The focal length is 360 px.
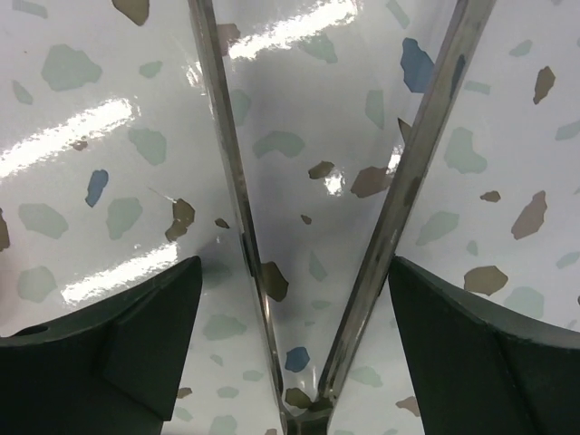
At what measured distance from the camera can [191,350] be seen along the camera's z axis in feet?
0.551

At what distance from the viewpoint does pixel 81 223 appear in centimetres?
14.2

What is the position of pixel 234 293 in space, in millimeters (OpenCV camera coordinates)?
(-28, 31, 158)

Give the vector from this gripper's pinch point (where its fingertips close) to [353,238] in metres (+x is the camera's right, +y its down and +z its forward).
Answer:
(0.026, -0.011, 0.003)

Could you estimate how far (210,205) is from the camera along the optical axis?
143 millimetres

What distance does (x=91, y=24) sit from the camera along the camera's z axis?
0.118 meters

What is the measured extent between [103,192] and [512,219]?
0.170 metres

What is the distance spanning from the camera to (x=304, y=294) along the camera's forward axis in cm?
16.1

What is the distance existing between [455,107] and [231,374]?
0.511 ft

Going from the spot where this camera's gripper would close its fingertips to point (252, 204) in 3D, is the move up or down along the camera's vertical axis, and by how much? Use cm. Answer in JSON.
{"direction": "up", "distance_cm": 2.5}

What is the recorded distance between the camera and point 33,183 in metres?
0.135

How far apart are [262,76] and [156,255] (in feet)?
0.275

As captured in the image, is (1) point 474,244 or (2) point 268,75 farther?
(1) point 474,244

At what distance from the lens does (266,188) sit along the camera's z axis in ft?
0.465

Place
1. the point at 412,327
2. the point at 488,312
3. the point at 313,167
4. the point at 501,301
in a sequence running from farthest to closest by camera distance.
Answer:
the point at 501,301, the point at 313,167, the point at 412,327, the point at 488,312

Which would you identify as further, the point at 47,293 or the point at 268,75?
the point at 47,293

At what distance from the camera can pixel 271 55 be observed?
0.125m

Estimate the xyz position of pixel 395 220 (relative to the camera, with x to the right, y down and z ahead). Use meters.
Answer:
(0.041, -0.001, 0.150)

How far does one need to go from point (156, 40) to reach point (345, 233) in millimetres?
101

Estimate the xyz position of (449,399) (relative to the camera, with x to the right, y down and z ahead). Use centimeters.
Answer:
(3.9, 4.5, 9.0)

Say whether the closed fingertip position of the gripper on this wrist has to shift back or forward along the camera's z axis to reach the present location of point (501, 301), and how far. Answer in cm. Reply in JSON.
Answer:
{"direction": "forward", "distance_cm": 2.0}

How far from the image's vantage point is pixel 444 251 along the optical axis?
0.516ft

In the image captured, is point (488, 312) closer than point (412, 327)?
Yes

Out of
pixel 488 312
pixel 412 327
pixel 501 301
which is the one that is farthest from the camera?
pixel 501 301

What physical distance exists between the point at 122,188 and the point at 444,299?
121mm

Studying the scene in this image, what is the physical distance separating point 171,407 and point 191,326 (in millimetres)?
29

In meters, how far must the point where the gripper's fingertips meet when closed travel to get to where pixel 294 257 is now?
0.005
